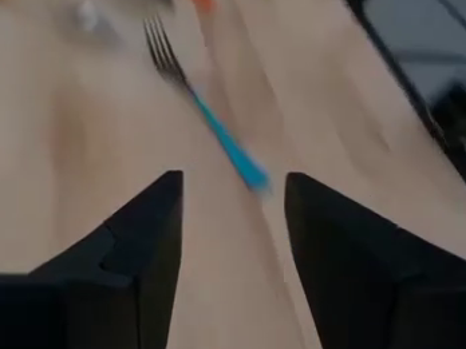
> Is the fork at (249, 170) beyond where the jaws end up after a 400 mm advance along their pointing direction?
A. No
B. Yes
A.
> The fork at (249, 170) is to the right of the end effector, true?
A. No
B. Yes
B.
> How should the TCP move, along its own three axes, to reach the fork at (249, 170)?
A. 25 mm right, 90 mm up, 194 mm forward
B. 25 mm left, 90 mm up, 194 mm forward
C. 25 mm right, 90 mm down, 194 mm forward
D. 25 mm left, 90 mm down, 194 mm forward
C.
